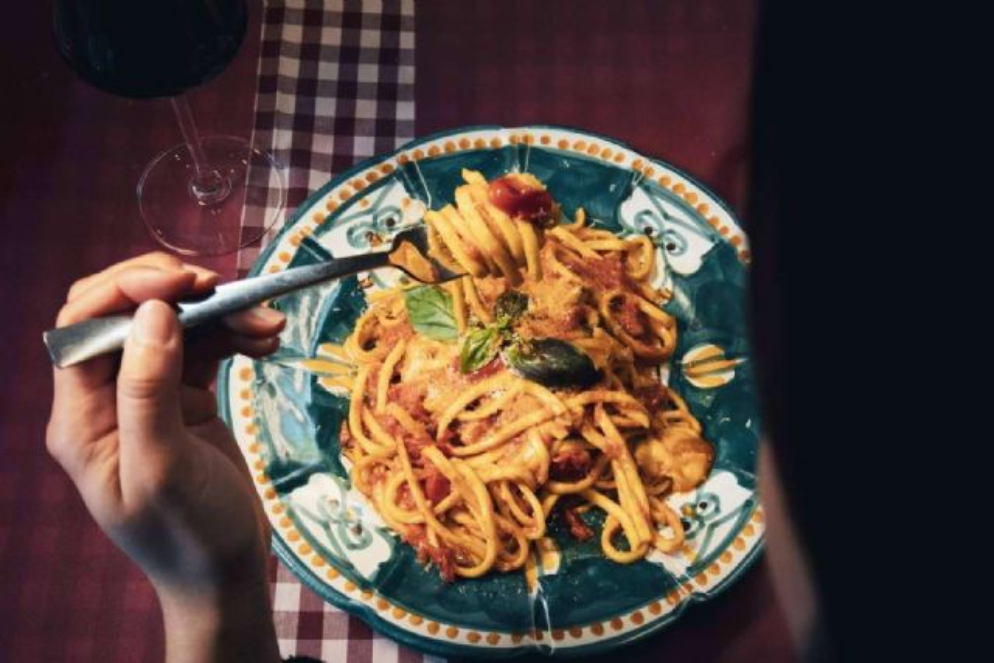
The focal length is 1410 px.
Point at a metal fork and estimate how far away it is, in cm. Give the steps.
Location: (236, 300)
Edges: (47, 347), (426, 247)
Span in the image = √((426 - 47)² + (347 - 247)²) = 392 px
Actual span ≈ 15.5 cm
Distance from the camera = focal length × actual span / span in the image = 1410 × 15.5 / 392 = 55.8 cm
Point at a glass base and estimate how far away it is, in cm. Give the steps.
Location: (210, 196)
Edges: (142, 211), (283, 180)
Span in the image = √((283 - 142)² + (211 - 180)²) = 144 px
Actual span ≈ 8.1 cm
Distance from the camera = focal length × actual span / span in the image = 1410 × 8.1 / 144 = 79.3 cm
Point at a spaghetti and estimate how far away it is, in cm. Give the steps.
Location: (511, 420)
Edges: (505, 177), (524, 565)
Span in the image = √((524 - 505)² + (565 - 177)²) = 388 px
Actual span ≈ 19.2 cm
Distance from the camera = focal length × actual span / span in the image = 1410 × 19.2 / 388 = 69.8 cm
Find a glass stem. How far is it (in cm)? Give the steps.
Location: (202, 170)
Edges: (177, 95), (215, 204)
Span in the image = √((215 - 177)² + (204 - 95)²) = 115 px
Actual span ≈ 6.4 cm
Distance from the camera = focal length × actual span / span in the image = 1410 × 6.4 / 115 = 78.5 cm
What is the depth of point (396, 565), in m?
0.652
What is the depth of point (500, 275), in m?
0.719
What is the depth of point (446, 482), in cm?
68.7
